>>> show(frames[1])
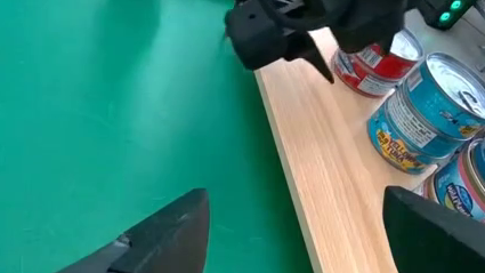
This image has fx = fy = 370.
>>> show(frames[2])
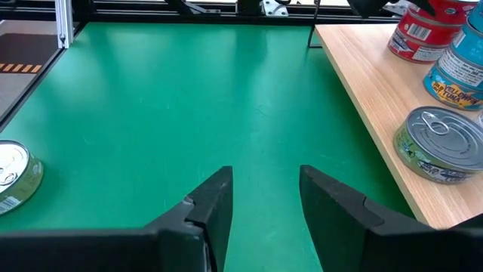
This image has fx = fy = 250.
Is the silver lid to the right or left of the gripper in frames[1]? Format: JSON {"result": "right"}
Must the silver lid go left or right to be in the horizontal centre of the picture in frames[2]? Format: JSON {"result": "right"}
